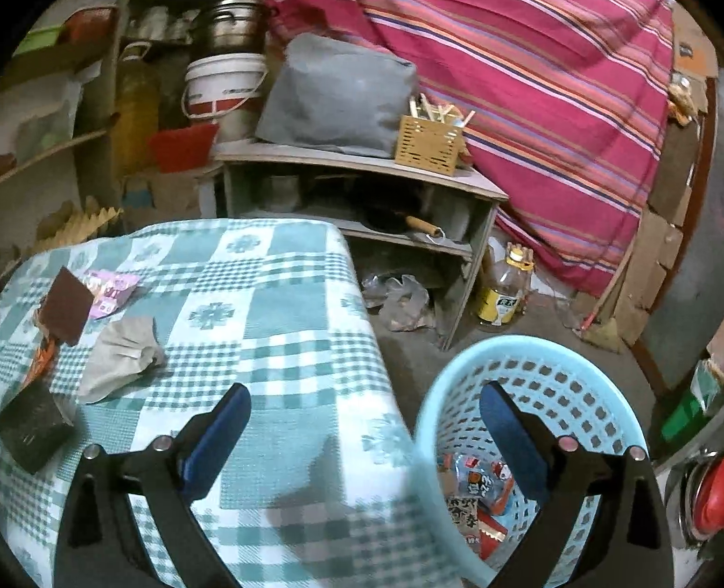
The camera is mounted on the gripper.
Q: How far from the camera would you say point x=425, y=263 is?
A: 100.7 cm
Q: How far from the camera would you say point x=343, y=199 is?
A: 94.2 cm
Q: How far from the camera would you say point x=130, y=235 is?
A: 34.9 cm
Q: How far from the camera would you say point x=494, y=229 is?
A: 109.5 cm
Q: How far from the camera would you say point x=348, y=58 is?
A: 57.1 cm
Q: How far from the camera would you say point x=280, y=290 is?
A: 30.3 cm
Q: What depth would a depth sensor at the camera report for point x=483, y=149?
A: 85.9 cm
